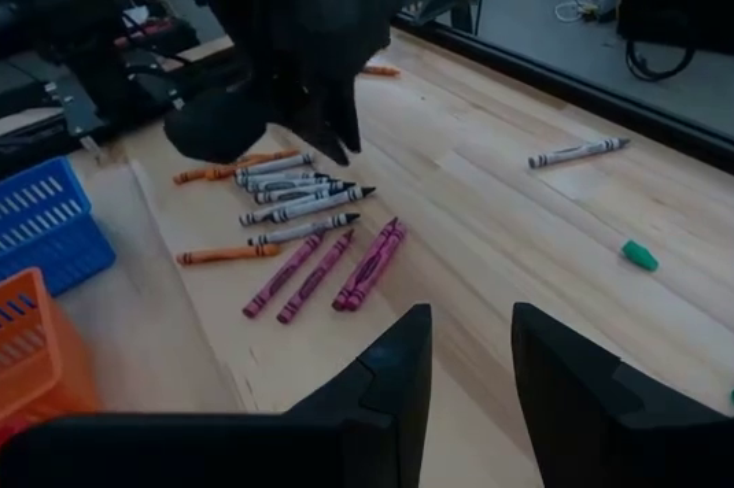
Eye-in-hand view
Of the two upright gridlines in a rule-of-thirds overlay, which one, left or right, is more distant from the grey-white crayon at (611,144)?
Left
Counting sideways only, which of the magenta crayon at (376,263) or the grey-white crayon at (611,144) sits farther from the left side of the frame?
The grey-white crayon
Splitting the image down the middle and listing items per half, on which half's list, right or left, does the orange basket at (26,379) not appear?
Right
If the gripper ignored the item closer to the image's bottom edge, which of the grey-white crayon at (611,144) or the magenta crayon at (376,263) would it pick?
The grey-white crayon
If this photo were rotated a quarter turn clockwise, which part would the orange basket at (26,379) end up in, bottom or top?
Top
